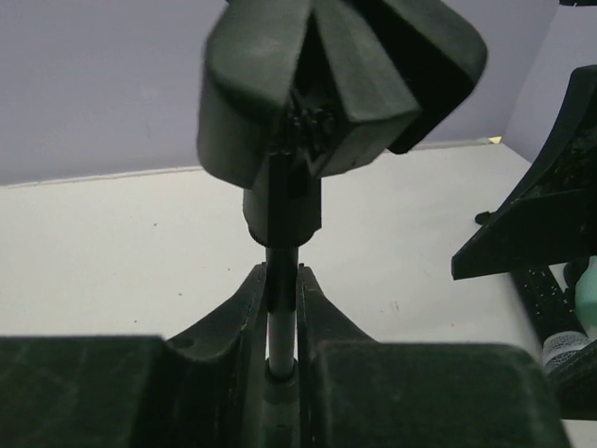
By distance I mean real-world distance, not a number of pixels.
How far is the spot at pixel (164,279) from the spot at pixel (78,330)?
3.7 in

So how far away from us is the spot at pixel (496,287) in this picture?
16.7 in

Between the spot at pixel (117,265) and the spot at pixel (158,190), what's the distance?
5.9 in

Need to know the nearer one: the spot at pixel (117,265) or the spot at pixel (411,163).
The spot at pixel (117,265)

Could you estimate how far the spot at pixel (158,190) is from the camera?
21.1 in

